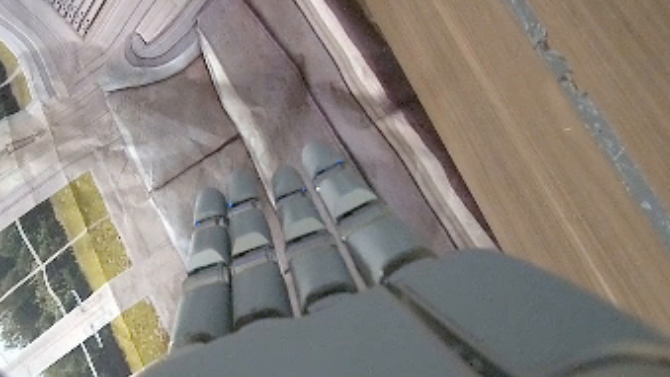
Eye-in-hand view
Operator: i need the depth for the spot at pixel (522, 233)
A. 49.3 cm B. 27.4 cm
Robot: A
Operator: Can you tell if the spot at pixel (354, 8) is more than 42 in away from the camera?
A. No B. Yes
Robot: A
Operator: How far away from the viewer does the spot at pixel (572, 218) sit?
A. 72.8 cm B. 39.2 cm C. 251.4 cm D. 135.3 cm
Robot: B
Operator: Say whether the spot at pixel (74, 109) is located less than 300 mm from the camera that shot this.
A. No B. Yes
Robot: A
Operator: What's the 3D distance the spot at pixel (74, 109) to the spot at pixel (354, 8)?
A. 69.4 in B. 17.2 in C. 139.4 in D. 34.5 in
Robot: B
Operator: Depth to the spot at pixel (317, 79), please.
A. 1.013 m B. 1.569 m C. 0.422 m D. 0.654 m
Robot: D
